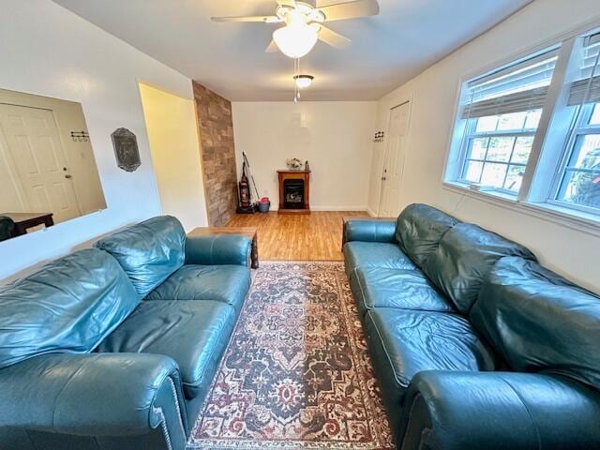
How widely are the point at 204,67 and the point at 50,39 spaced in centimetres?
143

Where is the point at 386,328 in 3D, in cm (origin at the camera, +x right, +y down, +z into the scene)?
(48, 57, 136)

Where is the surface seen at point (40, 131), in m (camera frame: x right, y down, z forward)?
(-1.54, -0.56, 1.46)

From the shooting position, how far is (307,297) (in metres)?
2.35

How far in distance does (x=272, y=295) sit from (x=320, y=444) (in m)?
1.28

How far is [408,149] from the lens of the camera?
348 cm

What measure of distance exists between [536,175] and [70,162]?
304 centimetres

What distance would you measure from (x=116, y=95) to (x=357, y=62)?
2.35 m

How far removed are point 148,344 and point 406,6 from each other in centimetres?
249

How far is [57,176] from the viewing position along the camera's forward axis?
1554mm

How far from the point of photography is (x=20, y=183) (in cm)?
134

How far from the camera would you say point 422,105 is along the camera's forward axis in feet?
10.1

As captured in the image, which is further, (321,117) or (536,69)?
(321,117)

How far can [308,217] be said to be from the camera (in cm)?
509

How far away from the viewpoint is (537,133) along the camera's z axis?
1.54 metres

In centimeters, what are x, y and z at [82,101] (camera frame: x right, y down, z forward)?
(-156, -88, 176)

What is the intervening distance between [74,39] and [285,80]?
2289 millimetres

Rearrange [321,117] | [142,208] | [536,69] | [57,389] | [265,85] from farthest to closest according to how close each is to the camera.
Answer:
[321,117] → [265,85] → [142,208] → [536,69] → [57,389]

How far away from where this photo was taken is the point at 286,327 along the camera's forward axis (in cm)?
197

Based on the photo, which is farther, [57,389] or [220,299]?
[220,299]

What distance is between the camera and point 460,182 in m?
2.44

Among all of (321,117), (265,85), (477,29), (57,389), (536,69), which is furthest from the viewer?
(321,117)
